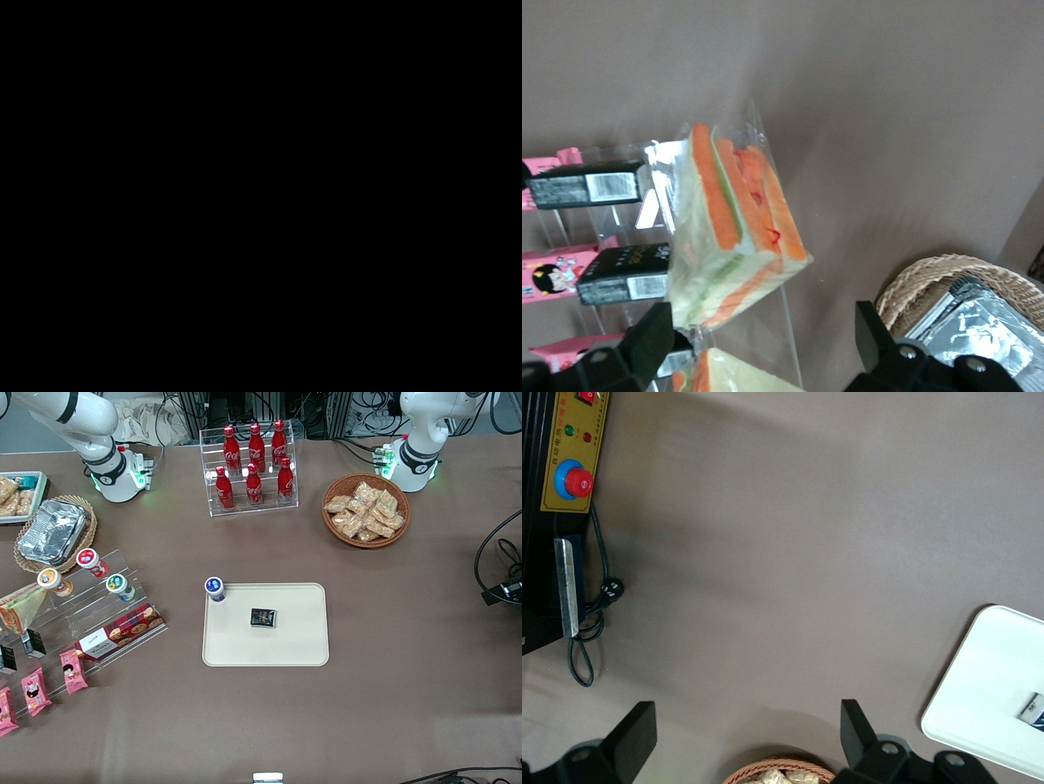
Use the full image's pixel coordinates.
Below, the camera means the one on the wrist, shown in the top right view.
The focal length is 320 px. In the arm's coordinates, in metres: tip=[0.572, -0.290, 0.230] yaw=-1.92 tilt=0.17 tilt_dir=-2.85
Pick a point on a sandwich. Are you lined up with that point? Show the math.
Sandwich: at (738, 228)
Spot straight below the gripper: (766, 291)
Offset right in the image: about -0.011 m
Offset up in the image: about 0.043 m
Image right, in the arm's axes = (cos(yaw), sin(yaw)) = (cos(-1.92), sin(-1.92)) = (-0.342, -0.940)
Image up, in the arm's axes = (-sin(yaw), cos(yaw)) = (0.940, -0.342)
Move = offset right * image right + offset up * image up = -0.011 * (-0.342, -0.940) + 0.043 * (0.940, -0.342) = (0.044, -0.004) m
Goal = tip + move = (0.572, -0.290) + (0.044, -0.004) = (0.616, -0.294) m
Distance to move = sqrt(0.044^2 + (-0.004)^2) = 0.044 m
Lined up (within 0.02 m)? 0.044 >= 0.02, so no
